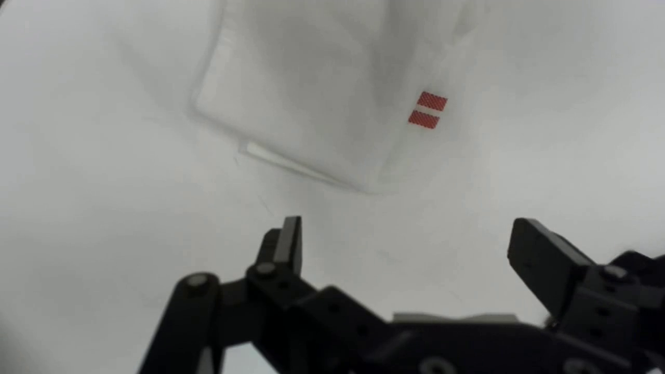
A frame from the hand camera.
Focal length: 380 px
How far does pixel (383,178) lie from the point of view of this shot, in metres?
0.318 m.
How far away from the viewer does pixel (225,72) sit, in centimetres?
27.2 cm.
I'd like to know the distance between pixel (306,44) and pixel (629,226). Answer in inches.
13.4 in.
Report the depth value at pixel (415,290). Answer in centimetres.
37.9 cm.
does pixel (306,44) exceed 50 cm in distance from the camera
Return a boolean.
False
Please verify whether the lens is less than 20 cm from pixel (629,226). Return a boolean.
False
